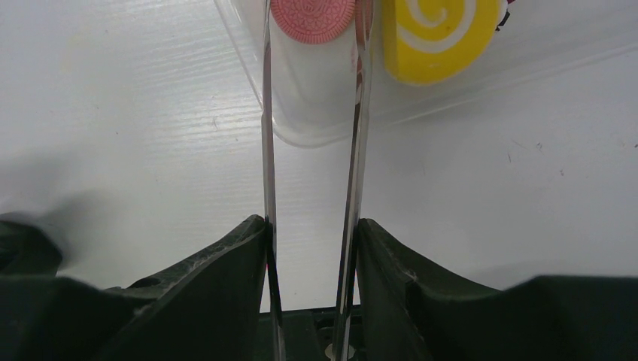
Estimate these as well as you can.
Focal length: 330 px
**Question:** In the direction the fingers point, how far is the round pink sandwich biscuit ahead of the jaws?
**Answer:** I'd say 8.6 cm.

